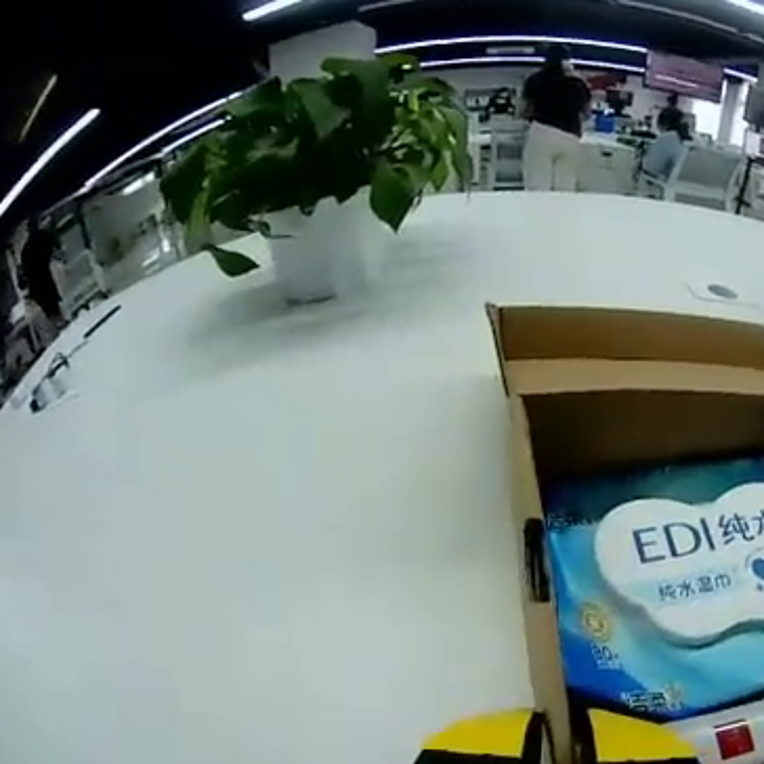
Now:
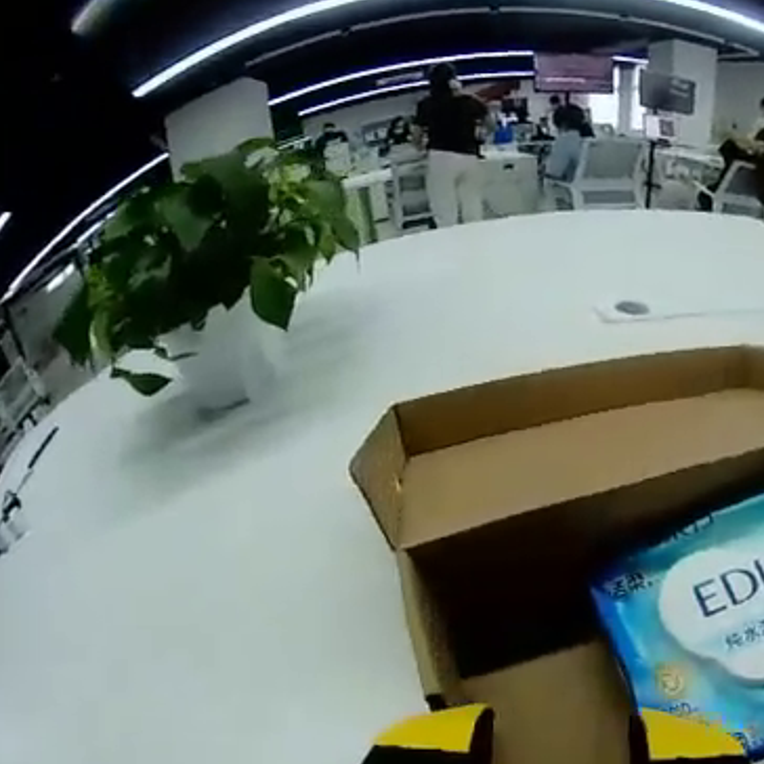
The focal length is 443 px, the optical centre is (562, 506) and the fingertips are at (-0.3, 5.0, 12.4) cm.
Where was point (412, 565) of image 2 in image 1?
[524, 409]
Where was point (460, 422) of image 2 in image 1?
[558, 341]
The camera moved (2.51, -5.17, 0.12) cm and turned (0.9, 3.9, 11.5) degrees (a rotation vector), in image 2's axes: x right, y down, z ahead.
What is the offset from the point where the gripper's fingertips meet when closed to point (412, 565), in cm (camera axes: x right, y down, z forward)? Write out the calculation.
In image 1: (524, 409)
Lens distortion: small
Without the rotation = (524, 409) rotated by (-0.9, -3.9, -11.5) degrees = (476, 428)
Parallax in y = 428 − 565 = -137 px
Pixels from centre = 428 − 506 = -78 px
Depth = (focal length × move down − pixels from centre × move ahead) / parallax = (443 × (-5.17) − (-78) × 0.12) / (-137) = (-2290.31 − (-9.36)) / (-137) = -2280.95 / (-137) = 16.6 cm
Right of the camera ≈ -5.9 cm
Down from the camera ≈ 2.3 cm
Offset = (right, down, depth) − fingertips = (-5.9, 2.3, 16.6) − (-0.3, 5.0, 12.4) = (-5.6, -2.7, 4.2) cm
Between the fingers? no
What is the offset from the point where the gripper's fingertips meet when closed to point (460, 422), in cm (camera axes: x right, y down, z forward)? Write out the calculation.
In image 1: (558, 341)
Lens distortion: too large to triangulate
Estimated depth ≈ 30.4 cm
Right of the camera ≈ -7.2 cm
Down from the camera ≈ -5.9 cm
Offset = (right, down, depth) − fingertips = (-7.2, -5.9, 30.4) − (-0.3, 5.0, 12.4) = (-6.9, -10.9, 18.0) cm
Between the fingers? no
